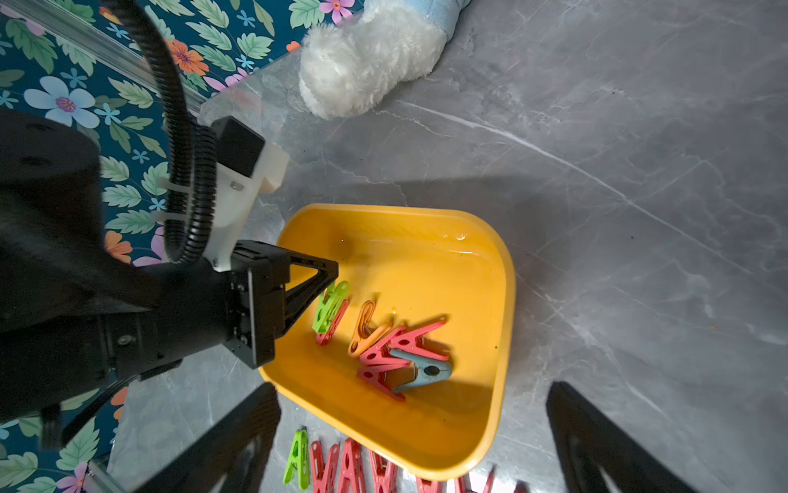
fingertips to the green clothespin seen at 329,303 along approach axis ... 17 cm.
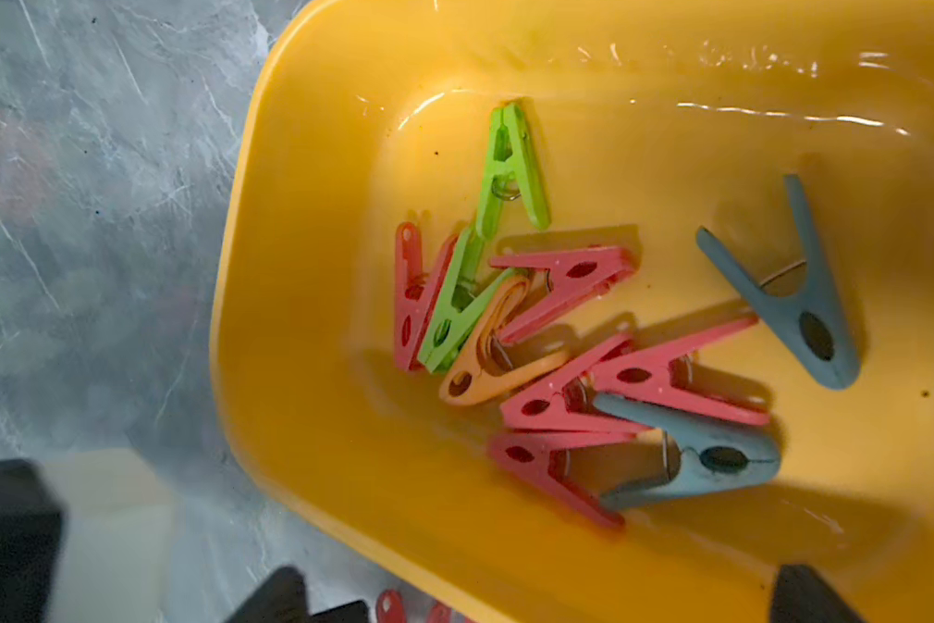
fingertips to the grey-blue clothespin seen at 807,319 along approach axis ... 9 cm.
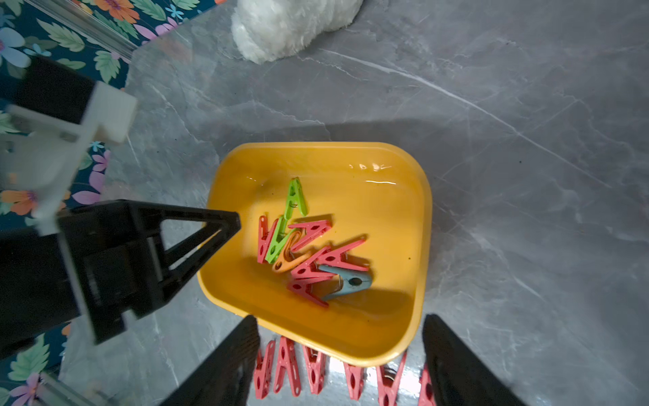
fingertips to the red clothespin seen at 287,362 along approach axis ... 8 cm.
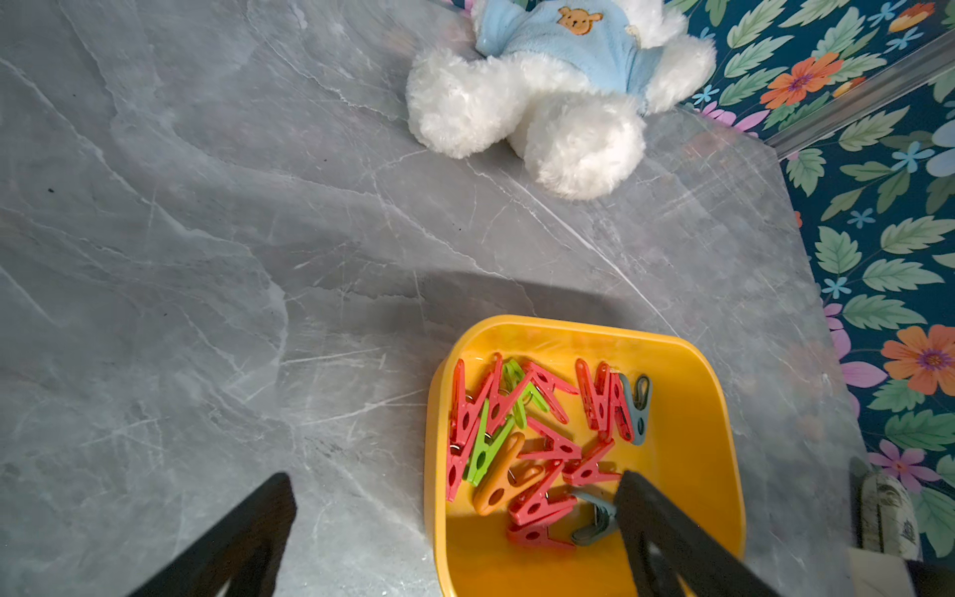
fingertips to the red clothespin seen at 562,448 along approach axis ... 13 cm.
